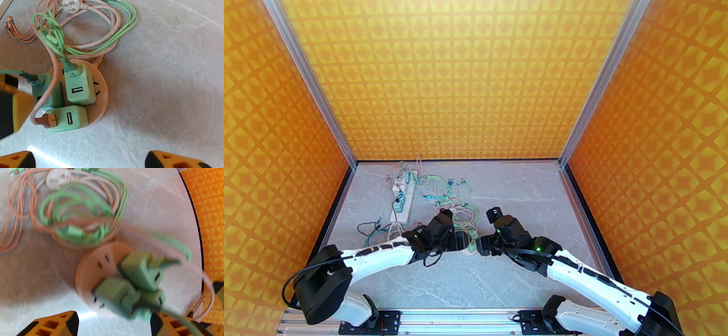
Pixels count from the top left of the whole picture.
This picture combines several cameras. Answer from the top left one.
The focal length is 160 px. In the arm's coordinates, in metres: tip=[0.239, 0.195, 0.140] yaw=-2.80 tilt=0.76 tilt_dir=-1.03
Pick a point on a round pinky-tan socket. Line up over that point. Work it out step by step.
Round pinky-tan socket: at (102, 98)
Where the gripper would land: (109, 134)
Offset right in the picture ≈ -0.005 m
Offset up in the picture ≈ 0.049 m
Picture right, in the arm's axes = (cos(yaw), sin(yaw)) = (cos(-2.80), sin(-2.80)) = (-0.942, -0.335)
Picture up, in the arm's axes = (-sin(yaw), cos(yaw)) = (0.335, -0.942)
Move = offset right × picture right + offset up × picture up = -0.005 × (-0.942, -0.335) + 0.049 × (0.335, -0.942) = (0.021, -0.044) m
Target = tip + move = (0.239, 0.195) + (0.021, -0.044) = (0.260, 0.151) m
Distance to move = √(0.021² + (-0.044)²) = 0.049 m
Already lined up (within 0.02 m)? 0.049 ≥ 0.02, so no
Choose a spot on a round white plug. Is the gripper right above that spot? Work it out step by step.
Round white plug: at (70, 2)
Where the gripper would land: (109, 134)
Offset right in the picture ≈ -0.062 m
Offset up in the picture ≈ 0.235 m
Picture right, in the arm's axes = (cos(yaw), sin(yaw)) = (cos(-2.80), sin(-2.80)) = (-0.942, -0.335)
Picture up, in the arm's axes = (-sin(yaw), cos(yaw)) = (0.335, -0.942)
Move = offset right × picture right + offset up × picture up = -0.062 × (-0.942, -0.335) + 0.235 × (0.335, -0.942) = (0.137, -0.201) m
Target = tip + move = (0.239, 0.195) + (0.137, -0.201) = (0.376, -0.006) m
Distance to move = √(0.137² + (-0.201)²) = 0.243 m
Lined up (within 0.02 m)? 0.243 ≥ 0.02, so no
